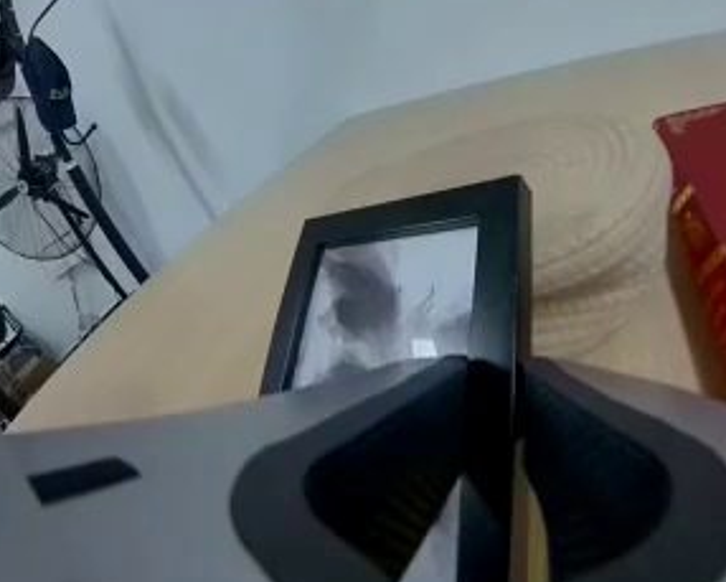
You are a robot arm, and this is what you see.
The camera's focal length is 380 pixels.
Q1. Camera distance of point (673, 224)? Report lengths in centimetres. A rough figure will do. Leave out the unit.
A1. 18

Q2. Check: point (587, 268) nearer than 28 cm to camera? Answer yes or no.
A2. yes

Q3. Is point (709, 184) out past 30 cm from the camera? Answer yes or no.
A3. no

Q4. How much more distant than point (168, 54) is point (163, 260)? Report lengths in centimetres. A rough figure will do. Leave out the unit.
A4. 105

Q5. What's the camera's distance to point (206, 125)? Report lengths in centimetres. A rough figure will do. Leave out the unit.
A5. 126

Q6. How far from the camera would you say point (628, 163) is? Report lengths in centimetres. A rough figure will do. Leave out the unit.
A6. 14

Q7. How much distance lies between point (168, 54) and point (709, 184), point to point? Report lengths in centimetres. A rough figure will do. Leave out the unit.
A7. 147

